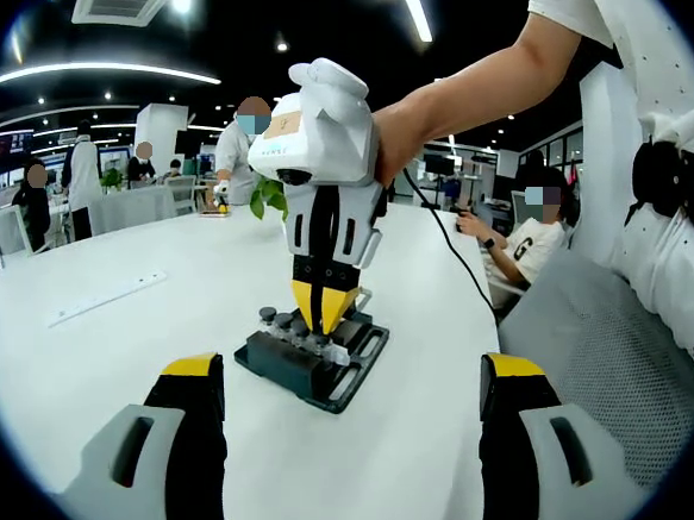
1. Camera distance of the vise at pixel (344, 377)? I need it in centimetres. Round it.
I'd say 25cm.
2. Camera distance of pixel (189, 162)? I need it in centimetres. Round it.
I'd say 303cm.
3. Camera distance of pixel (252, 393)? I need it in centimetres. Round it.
I'd say 21cm.
